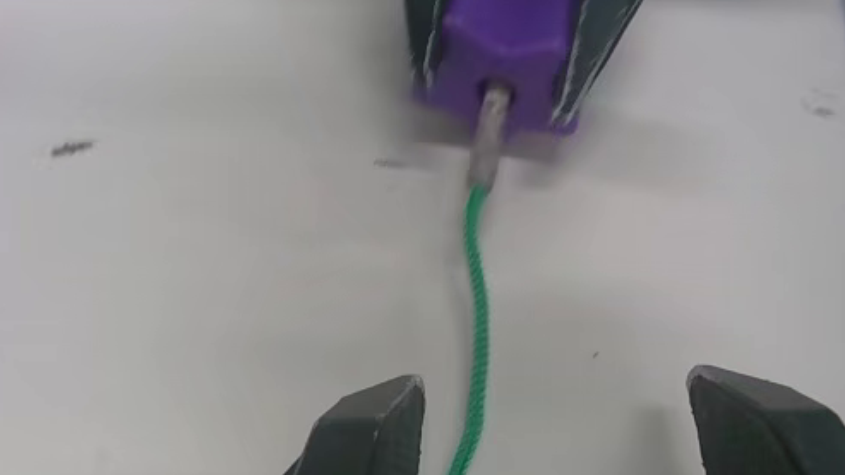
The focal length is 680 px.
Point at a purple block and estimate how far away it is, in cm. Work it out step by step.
Pixel: (509, 16)
Edge pixels: (444, 16), (570, 41)
Apparent size = √((570 - 444)² + (41 - 16)²) = 128 px
Actual size ≈ 2.2 cm
Depth = focal length × actual size / apparent size = 680 × 2.2 / 128 = 11.7 cm
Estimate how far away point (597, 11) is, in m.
0.110
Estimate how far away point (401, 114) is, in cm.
14.1
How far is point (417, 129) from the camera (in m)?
0.139
